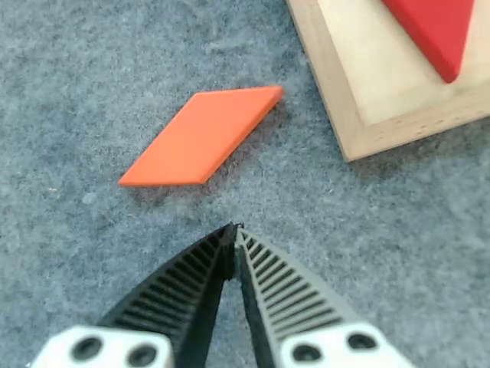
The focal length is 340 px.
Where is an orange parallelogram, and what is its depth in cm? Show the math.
Pixel: (200, 136)
Endpoints: (177, 114), (225, 159)
Size in pixels = sqrt((225 - 177)**2 + (159 - 114)**2) = 66 px
Real size ~ 2.6 cm
Depth = focal length * real size / size in pixels = 340 * 2.6 / 66 = 13.4 cm
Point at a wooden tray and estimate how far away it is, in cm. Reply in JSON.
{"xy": [360, 130], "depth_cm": 12.1}
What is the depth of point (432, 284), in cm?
12.1
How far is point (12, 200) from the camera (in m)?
0.155
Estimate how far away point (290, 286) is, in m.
0.094
